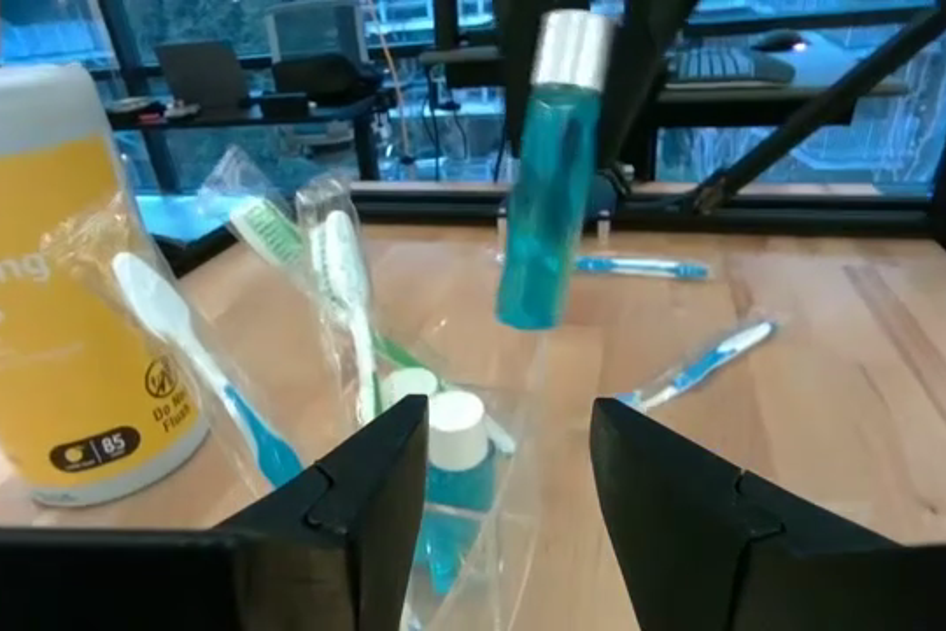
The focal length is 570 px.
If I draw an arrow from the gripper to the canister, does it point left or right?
Left

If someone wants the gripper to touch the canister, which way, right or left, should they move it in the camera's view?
Left

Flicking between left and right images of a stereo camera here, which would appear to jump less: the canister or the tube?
The canister

